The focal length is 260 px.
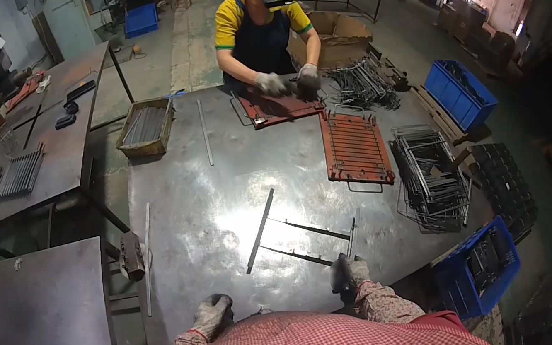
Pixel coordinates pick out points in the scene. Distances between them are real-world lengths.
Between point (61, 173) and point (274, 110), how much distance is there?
2.722 feet

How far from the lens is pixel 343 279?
63.9cm

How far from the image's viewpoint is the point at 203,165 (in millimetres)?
819

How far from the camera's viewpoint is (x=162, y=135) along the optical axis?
0.82m

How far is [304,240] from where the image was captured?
0.70 metres

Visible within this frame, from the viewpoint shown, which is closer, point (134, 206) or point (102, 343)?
point (102, 343)

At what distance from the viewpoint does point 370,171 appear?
2.749 ft

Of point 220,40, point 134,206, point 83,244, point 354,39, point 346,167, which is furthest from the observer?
point 354,39

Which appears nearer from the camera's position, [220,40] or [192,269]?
[192,269]

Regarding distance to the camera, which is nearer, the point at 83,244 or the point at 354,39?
the point at 83,244

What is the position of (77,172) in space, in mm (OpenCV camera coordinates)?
(-663, -16, 668)

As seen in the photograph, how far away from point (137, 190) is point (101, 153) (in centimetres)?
136.8

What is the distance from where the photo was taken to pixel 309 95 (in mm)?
1001

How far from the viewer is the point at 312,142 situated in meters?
0.90

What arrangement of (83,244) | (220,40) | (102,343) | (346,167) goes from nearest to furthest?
1. (102,343)
2. (83,244)
3. (346,167)
4. (220,40)

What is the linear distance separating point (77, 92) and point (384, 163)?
1377 millimetres

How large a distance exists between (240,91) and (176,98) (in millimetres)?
277

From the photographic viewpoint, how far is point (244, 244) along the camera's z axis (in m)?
0.67

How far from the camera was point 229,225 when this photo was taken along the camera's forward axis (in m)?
0.70

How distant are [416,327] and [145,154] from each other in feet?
2.97

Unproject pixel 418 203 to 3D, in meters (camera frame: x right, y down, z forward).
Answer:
(0.495, 0.096, 0.779)

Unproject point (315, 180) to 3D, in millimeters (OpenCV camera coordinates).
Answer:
(126, 26, 814)

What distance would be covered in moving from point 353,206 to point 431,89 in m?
2.10
